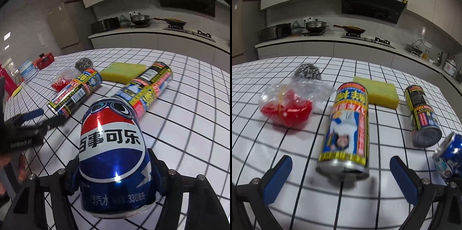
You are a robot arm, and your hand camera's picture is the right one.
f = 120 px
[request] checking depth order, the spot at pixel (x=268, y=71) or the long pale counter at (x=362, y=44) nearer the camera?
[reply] Checking the spot at pixel (x=268, y=71) against the long pale counter at (x=362, y=44), the one with less depth is the spot at pixel (x=268, y=71).
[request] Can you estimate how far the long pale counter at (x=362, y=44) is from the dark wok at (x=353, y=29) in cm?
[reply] Between the dark wok at (x=353, y=29) and the long pale counter at (x=362, y=44), the distance is 30.4 cm.
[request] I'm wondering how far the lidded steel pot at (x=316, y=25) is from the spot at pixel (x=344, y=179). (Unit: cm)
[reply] The distance of the spot at pixel (x=344, y=179) from the lidded steel pot at (x=316, y=25) is about 184.6 cm.
